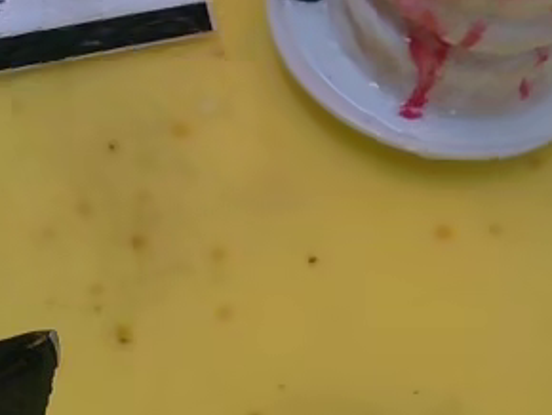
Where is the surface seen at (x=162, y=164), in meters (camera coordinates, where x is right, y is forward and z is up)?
(-0.036, 0.237, 0.013)

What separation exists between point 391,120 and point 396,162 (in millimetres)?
16

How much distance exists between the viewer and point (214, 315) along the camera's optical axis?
8.46 inches

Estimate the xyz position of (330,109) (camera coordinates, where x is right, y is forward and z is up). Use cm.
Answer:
(1.7, 24.4, 3.1)

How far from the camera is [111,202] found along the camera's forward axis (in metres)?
0.228

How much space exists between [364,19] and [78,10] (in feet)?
0.319

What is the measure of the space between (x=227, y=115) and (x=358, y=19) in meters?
0.052

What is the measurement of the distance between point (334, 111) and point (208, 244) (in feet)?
0.196

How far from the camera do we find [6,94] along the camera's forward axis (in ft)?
0.791

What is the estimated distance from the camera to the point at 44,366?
9.6 centimetres

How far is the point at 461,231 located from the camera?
0.241 meters

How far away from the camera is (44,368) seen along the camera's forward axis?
9.6 cm

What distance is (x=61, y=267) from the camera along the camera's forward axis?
0.707 feet

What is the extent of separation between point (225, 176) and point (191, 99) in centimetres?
3.1

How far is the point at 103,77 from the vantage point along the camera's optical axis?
0.250 m

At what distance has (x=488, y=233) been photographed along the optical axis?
0.243 metres

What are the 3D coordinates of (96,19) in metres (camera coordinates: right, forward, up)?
(-0.061, 0.258, 0.063)
